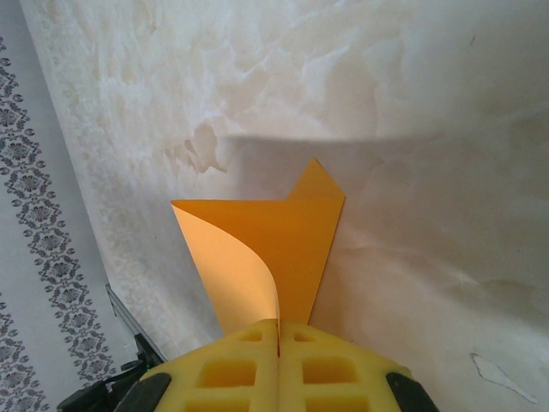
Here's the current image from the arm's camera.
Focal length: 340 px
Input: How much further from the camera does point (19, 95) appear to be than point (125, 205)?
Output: 22.0 centimetres
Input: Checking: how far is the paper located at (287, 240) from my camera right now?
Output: 12.4 centimetres
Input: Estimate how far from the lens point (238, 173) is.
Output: 16.7 centimetres
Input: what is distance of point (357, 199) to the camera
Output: 11.3 centimetres
